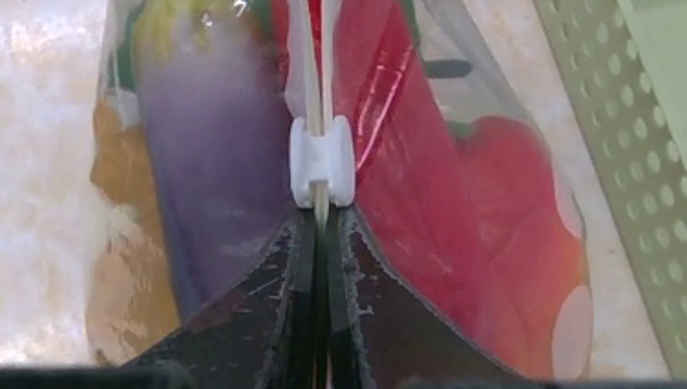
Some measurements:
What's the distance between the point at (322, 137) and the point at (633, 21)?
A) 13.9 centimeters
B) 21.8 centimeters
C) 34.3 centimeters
B) 21.8 centimeters
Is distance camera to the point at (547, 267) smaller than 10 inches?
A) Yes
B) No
A) Yes
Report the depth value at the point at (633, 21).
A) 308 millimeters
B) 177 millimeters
A) 308 millimeters
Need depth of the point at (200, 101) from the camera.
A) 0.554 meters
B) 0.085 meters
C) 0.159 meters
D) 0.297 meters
C) 0.159 meters
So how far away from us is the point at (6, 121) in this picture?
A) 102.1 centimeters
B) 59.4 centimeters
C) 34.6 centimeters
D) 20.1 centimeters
C) 34.6 centimeters
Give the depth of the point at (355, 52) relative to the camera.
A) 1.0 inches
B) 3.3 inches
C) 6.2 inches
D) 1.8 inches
C) 6.2 inches
